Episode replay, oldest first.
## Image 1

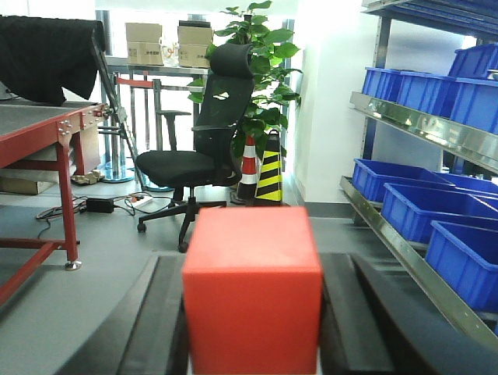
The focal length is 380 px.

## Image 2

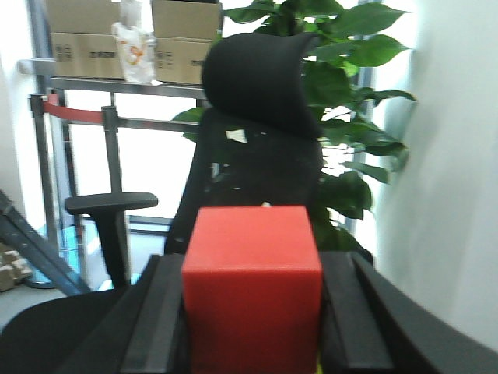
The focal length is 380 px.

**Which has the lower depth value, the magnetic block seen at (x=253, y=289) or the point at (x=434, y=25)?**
the magnetic block seen at (x=253, y=289)

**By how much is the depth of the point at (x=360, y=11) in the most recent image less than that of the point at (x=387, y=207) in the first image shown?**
2.1 ft

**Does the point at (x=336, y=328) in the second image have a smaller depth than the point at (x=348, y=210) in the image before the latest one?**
yes

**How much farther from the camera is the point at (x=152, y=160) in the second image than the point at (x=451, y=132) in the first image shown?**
2.6 ft

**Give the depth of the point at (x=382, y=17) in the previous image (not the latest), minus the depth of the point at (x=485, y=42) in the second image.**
4.5 ft

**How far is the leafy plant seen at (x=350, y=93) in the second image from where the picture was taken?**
3.7 ft

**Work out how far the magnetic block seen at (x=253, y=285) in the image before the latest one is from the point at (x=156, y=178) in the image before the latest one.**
6.8 ft

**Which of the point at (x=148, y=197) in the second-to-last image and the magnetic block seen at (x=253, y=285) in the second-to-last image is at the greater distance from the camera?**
the point at (x=148, y=197) in the second-to-last image

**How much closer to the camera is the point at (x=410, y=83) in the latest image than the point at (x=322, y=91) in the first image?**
3.7 ft

